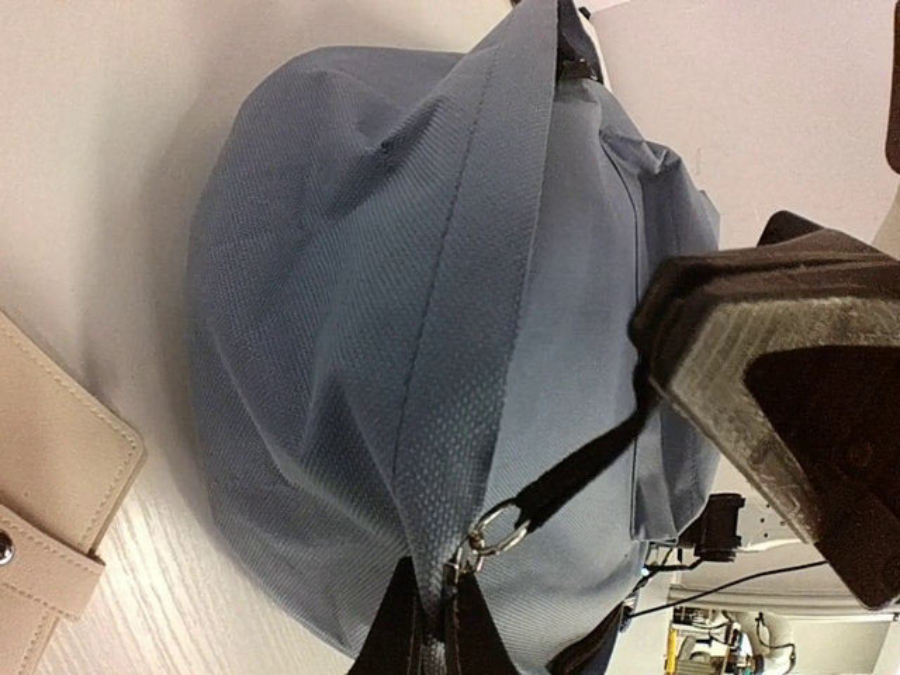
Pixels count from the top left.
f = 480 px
Judging by the camera image, is 'the gripper is not to the right of the beige wallet @ (71, 457)' false or true? false
Is the gripper's horizontal pixel coordinate smaller or larger than the beige wallet @ (71, 457)'s, when x is measured from the left edge of the camera image? larger
